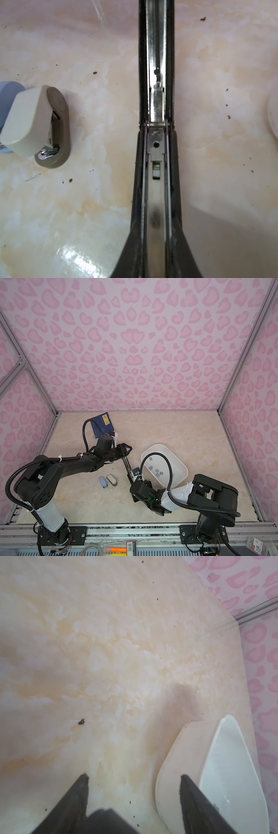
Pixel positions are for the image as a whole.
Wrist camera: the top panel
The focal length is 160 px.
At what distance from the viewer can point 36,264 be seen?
115mm

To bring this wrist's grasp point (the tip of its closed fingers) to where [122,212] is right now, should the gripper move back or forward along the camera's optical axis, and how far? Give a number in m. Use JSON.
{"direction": "forward", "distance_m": 0.021}

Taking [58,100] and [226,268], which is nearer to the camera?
[226,268]

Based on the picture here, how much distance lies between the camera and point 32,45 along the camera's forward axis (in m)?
0.217

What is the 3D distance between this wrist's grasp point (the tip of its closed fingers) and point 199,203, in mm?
37

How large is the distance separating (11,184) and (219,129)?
18.1 cm

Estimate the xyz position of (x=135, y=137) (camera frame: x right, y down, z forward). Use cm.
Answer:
(-0.2, -0.1, 13.6)

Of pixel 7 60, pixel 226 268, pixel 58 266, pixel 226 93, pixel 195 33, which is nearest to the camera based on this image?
pixel 226 268

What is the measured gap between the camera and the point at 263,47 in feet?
0.474

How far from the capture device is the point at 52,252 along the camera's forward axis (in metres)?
0.116

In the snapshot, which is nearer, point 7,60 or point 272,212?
point 272,212

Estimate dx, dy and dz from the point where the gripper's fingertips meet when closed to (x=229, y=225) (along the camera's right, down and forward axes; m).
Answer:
(0.051, 0.003, 0.003)

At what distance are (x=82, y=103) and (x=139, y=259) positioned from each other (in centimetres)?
13.7

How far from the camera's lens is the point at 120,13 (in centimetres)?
21.1

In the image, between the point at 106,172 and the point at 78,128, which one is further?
the point at 78,128

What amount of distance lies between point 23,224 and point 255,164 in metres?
0.180

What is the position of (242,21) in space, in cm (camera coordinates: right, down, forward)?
(11.7, -12.4, 16.3)

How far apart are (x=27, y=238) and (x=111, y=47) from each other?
0.618 feet

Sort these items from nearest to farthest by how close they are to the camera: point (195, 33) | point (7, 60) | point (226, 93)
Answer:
point (226, 93)
point (195, 33)
point (7, 60)

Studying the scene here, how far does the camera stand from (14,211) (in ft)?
0.439

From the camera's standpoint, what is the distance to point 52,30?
22.3cm

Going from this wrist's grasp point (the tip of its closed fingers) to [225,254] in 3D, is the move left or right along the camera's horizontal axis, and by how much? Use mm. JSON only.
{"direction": "right", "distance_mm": 45}

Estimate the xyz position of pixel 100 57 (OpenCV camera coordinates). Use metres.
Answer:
(-0.043, -0.088, 0.184)

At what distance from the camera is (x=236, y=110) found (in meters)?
0.125

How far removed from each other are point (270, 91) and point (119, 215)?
159 millimetres

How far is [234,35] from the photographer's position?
0.158 metres

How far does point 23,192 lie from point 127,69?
141 millimetres
